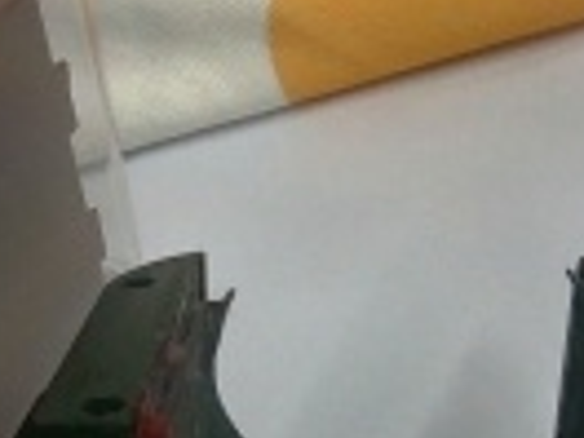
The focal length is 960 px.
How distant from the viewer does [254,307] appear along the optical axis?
0.145m

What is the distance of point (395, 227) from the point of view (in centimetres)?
15.5

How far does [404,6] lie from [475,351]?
6.2 cm

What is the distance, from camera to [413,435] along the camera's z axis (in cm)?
12.9

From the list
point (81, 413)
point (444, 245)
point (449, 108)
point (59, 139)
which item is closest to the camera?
point (81, 413)

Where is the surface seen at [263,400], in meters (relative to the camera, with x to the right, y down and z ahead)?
(-0.004, 0.026, 0.134)

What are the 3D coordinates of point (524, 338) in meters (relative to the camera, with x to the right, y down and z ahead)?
(0.034, 0.018, 0.140)

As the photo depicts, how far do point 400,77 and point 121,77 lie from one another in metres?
0.052

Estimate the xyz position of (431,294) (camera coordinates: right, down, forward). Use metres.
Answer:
(0.021, 0.012, 0.146)

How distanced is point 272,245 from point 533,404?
0.048m

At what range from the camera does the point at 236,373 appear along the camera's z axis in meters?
0.137

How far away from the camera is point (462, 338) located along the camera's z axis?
0.461ft

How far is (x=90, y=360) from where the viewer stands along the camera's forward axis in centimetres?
7.9

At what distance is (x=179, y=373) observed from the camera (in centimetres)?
8.1

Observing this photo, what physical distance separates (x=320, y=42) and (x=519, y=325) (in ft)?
0.190

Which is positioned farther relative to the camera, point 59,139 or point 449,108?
point 449,108

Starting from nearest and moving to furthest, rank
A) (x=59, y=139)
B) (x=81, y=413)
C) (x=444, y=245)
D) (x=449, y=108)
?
(x=81, y=413) < (x=59, y=139) < (x=444, y=245) < (x=449, y=108)

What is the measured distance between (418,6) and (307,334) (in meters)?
0.062

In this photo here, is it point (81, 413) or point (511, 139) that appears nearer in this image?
point (81, 413)

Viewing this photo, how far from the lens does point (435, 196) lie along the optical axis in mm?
160

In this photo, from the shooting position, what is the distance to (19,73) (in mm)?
99

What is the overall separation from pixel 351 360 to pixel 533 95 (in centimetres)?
6.7
